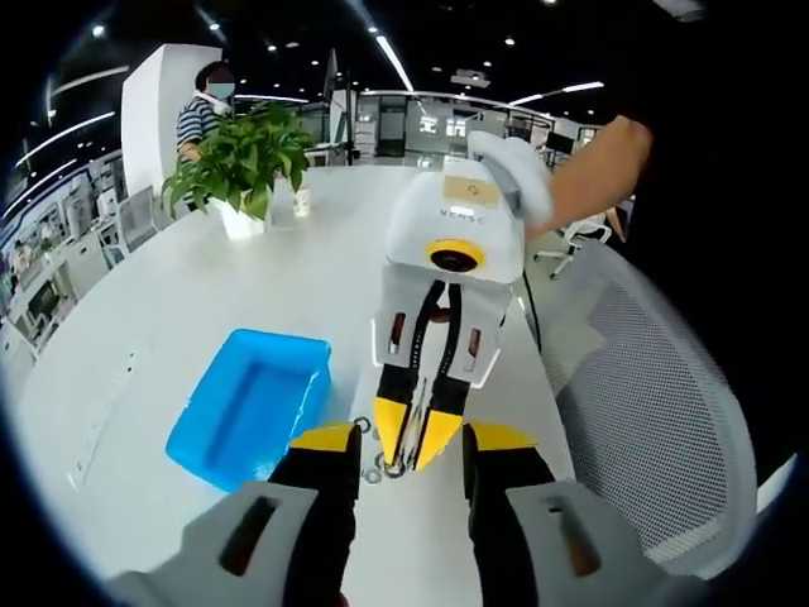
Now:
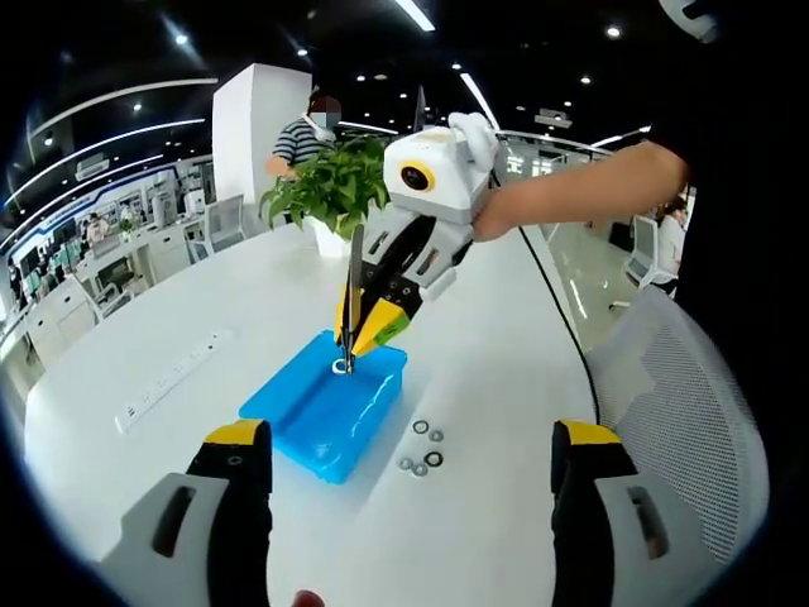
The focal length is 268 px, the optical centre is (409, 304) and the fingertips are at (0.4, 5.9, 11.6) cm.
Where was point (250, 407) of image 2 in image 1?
[178, 435]
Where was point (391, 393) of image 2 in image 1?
[321, 393]
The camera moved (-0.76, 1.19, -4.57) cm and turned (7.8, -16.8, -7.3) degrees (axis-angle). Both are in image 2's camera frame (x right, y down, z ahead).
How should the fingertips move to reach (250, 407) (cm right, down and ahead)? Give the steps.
Match in image 1: (178, 435)
Lens distortion: too large to triangulate
Depth ≈ 22.5 cm
Right of the camera ≈ -16.3 cm
Down from the camera ≈ 10.6 cm
From the fingertips = (right, down, depth) − fingertips = (-16.3, 10.6, 22.5) − (0.4, 5.9, 11.6) = (-16.7, 4.7, 10.9) cm
If I closed now, would that point be between the fingertips? no
